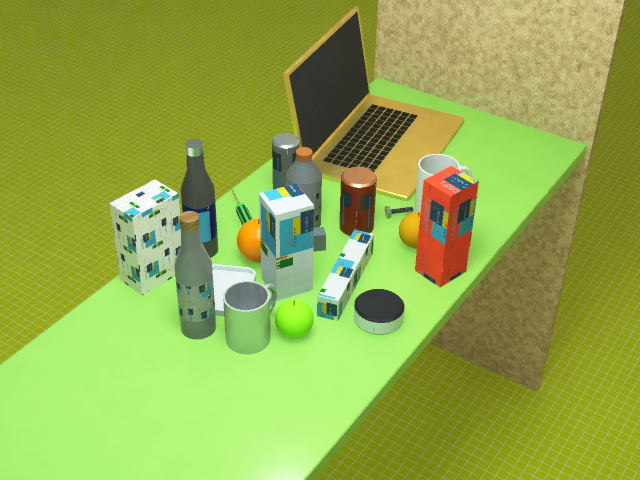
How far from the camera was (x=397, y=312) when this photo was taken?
5.246 ft

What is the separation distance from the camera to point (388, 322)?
158.7cm

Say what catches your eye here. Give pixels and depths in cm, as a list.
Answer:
- mug (248, 324): 152.5 cm
- can (379, 311): 160.0 cm

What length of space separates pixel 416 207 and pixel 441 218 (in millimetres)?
246

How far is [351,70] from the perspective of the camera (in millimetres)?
2120

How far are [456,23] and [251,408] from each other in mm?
1059

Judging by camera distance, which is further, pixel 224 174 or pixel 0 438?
pixel 224 174

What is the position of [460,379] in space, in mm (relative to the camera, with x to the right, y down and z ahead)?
(378, 376, 2586)

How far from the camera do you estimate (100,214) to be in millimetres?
3151

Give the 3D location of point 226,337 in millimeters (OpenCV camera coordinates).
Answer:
(-153, 160, 1573)

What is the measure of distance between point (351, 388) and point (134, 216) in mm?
451

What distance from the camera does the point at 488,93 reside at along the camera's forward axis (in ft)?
7.10

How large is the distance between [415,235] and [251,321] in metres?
0.39

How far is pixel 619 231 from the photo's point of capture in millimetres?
3120

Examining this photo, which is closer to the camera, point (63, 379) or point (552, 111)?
point (63, 379)

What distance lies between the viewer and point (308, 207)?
62.11 inches

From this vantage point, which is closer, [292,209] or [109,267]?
[292,209]

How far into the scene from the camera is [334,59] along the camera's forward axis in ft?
6.69
